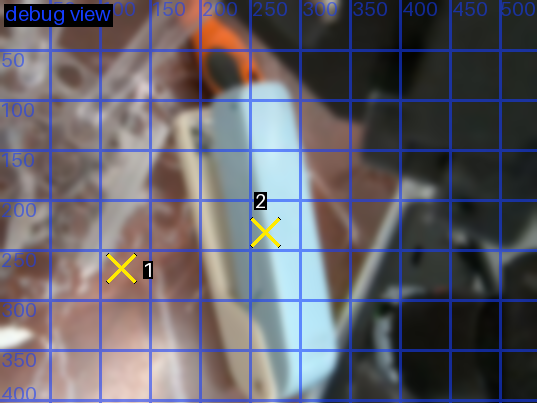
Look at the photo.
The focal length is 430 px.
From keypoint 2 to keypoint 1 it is 7.7 cm.
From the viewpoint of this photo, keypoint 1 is 22.2 cm away.
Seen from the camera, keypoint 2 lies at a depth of 21.6 cm.
